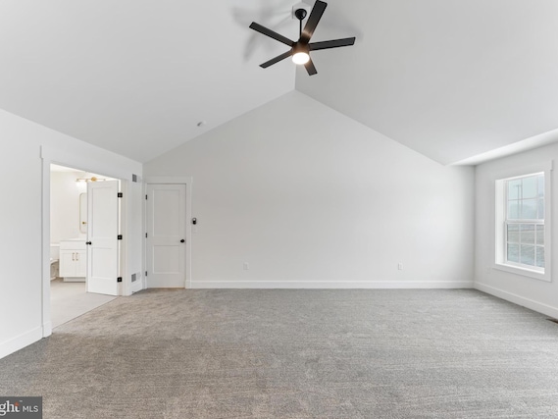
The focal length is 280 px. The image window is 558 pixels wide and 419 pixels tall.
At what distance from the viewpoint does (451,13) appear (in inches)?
92.8

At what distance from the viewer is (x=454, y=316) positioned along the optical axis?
12.0ft

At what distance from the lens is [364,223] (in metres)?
5.12

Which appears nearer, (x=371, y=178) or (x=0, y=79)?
(x=0, y=79)

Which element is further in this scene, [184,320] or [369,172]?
[369,172]

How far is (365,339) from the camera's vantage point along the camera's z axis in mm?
2998

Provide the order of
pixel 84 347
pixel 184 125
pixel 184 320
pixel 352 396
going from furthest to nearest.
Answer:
1. pixel 184 125
2. pixel 184 320
3. pixel 84 347
4. pixel 352 396

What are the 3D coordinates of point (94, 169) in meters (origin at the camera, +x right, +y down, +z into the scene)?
(-2.52, -0.55, 3.89)

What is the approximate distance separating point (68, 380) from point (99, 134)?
284cm

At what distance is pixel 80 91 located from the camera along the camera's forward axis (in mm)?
2884

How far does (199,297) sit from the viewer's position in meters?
4.58

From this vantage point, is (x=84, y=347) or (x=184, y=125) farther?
(x=184, y=125)

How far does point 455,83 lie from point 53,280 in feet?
25.8

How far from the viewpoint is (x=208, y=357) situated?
8.66 ft

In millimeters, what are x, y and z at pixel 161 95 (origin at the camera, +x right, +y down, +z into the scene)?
(-1462, -1419, 3516)

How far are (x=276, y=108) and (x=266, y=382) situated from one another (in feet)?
14.4

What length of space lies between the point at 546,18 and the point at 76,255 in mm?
7628

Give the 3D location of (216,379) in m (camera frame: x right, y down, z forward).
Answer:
(-0.51, 1.39, 2.30)

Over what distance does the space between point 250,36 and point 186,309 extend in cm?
365

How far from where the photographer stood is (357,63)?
354cm

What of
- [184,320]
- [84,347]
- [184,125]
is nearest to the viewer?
[84,347]

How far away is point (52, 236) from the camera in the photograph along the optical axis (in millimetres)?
6468

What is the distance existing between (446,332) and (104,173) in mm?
4999
